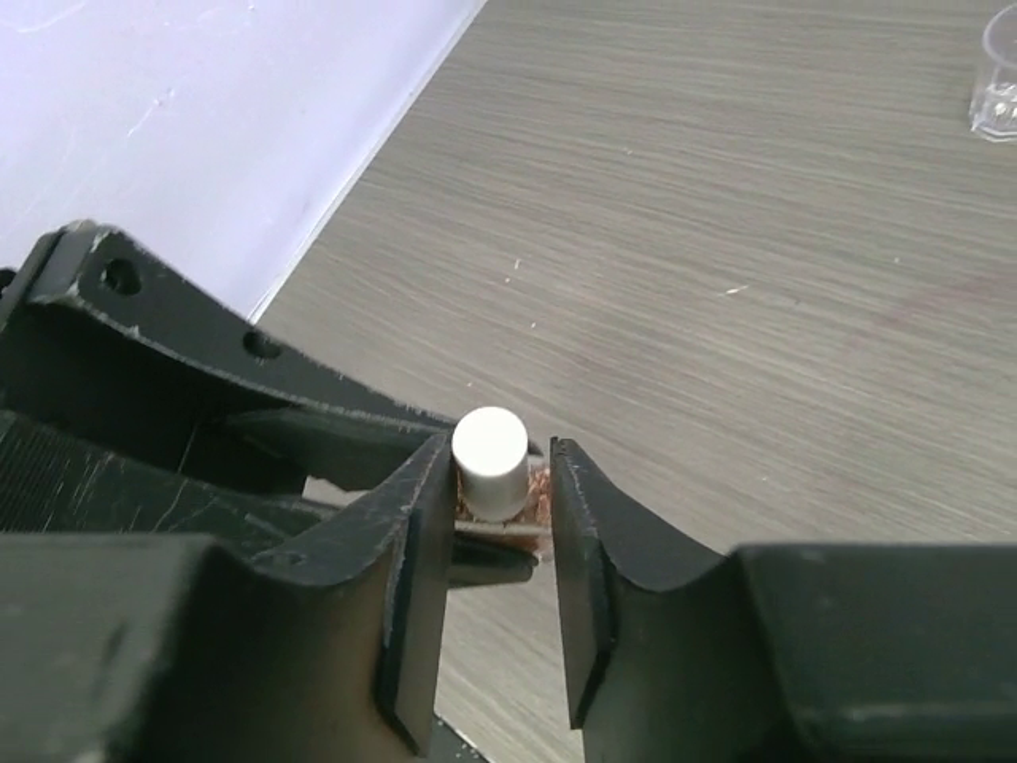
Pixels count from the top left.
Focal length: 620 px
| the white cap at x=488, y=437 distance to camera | 12.8 cm |
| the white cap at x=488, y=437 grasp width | 1.5 cm |
